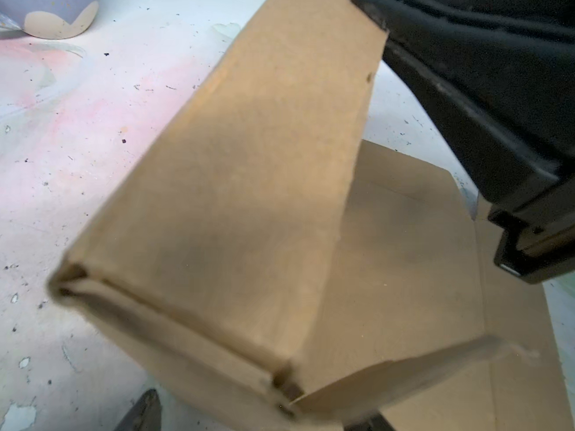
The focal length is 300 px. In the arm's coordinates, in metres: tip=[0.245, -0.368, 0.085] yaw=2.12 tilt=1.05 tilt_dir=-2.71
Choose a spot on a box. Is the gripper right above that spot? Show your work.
Box: at (248, 215)
Where the gripper would land: (218, 414)
Offset right in the picture ~ -0.011 m, ignoring height (the point only appears right of the landing spot because of the viewpoint)
Offset up in the picture ~ 0.027 m
Picture right, in the arm's axes = (cos(yaw), sin(yaw)) = (cos(2.12), sin(2.12)) = (-0.522, 0.853)
Picture up, in the arm's axes = (-sin(yaw), cos(yaw)) = (-0.853, -0.522)
Move = offset right * picture right + offset up * picture up = -0.011 * (-0.522, 0.853) + 0.027 * (-0.853, -0.522) = (-0.017, -0.023) m
Goal = tip + move = (0.245, -0.368) + (-0.017, -0.023) = (0.228, -0.391) m
Distance to move = sqrt((-0.017)**2 + (-0.023)**2) = 0.029 m
Lined up (within 0.02 m)? 0.029 >= 0.02, so no
